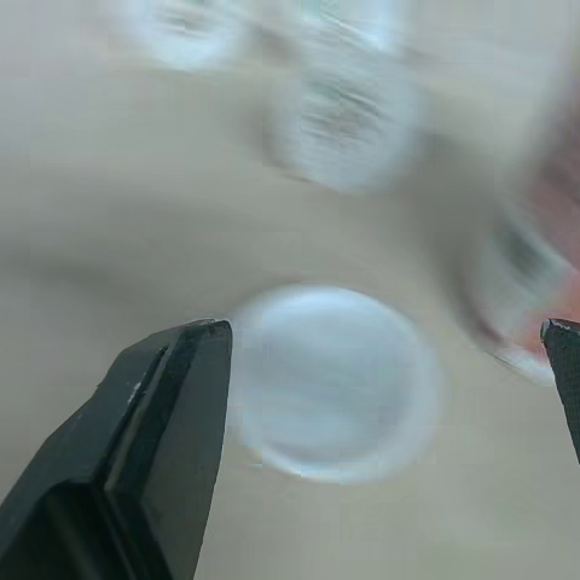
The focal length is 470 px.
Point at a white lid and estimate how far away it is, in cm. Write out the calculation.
Location: (335, 383)
Opposite edges: (331, 481), (338, 287)
Span in pixels = sqrt((338 - 331)^2 + (481 - 287)^2) = 194 px
Real span ≈ 6.3 cm
Depth = focal length * real span / span in pixels = 470 * 6.3 / 194 = 15.3 cm
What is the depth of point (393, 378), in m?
0.146
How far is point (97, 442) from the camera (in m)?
0.058
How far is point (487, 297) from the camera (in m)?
0.160
